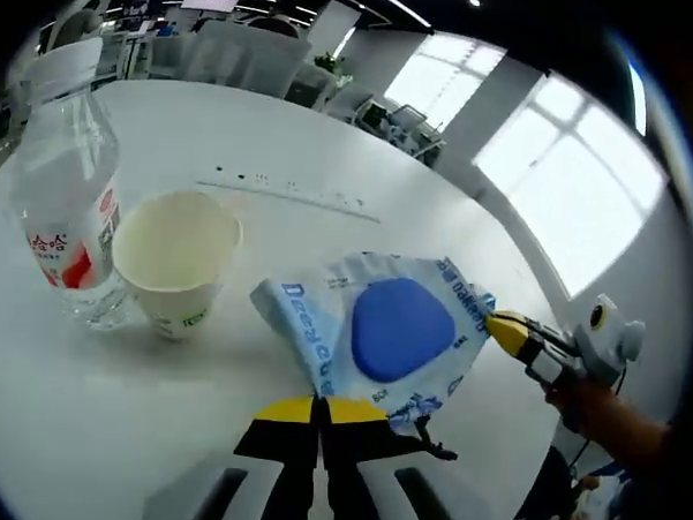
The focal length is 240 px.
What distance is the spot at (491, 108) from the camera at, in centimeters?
194.2
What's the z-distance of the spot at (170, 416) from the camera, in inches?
4.3
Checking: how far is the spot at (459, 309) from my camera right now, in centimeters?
22.1
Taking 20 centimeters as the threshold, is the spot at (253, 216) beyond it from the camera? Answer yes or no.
Yes
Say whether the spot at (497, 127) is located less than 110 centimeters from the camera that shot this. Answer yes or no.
No
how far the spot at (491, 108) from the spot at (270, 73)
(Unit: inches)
96.9
